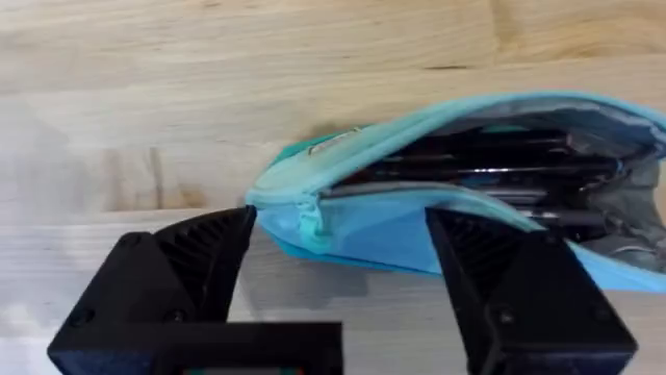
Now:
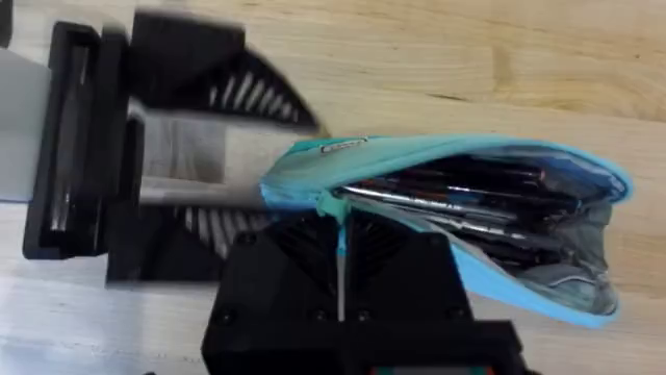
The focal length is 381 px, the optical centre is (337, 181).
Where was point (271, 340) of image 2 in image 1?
on the gripper
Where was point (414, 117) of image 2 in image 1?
[412, 96]
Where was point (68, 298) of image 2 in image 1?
hidden
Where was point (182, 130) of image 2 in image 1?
[163, 156]
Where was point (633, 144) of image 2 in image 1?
out of view
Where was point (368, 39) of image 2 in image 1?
[346, 18]
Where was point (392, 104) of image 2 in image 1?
[385, 87]
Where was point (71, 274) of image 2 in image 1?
hidden
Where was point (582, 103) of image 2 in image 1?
[606, 46]
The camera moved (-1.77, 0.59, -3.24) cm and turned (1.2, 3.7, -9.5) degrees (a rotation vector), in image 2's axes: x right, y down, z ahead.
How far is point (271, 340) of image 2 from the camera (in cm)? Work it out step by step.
In image 1: it moves with the camera, so can't triangulate
Depth by eye ≈ 11.5 cm
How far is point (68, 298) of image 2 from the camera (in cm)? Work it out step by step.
In image 1: hidden, so can't triangulate
Depth by eye ≈ 29.4 cm
